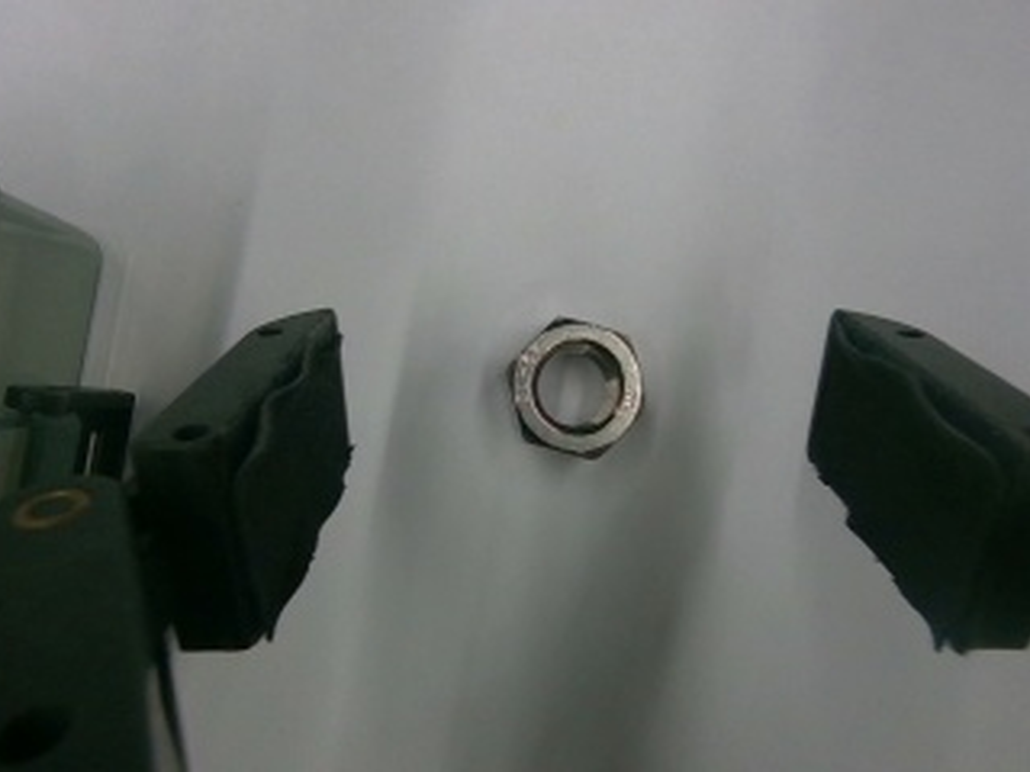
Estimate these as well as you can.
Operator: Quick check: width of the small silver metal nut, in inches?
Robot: Approximately 0.9 inches.
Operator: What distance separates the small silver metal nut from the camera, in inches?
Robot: Approximately 4.5 inches.
